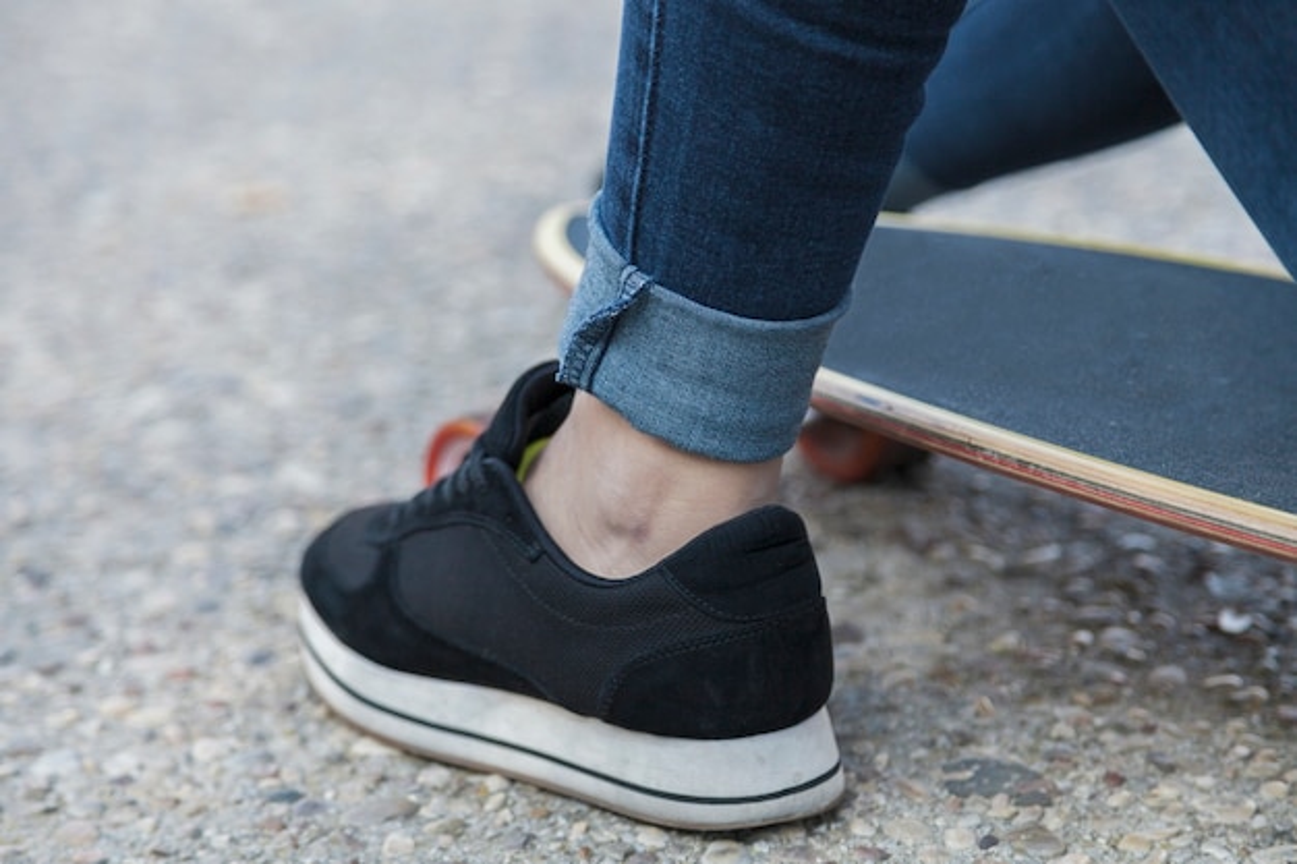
the orange skateboard wheel at pixel (852, 450) measured length (centimeters) = 7.3
depth at the black sneaker at pixel (579, 647) (centimeters) = 97.1
closer to viewer the sneaker white rubber sole at pixel (581, 744) vs the orange skateboard wheel at pixel (852, 450) = sneaker white rubber sole
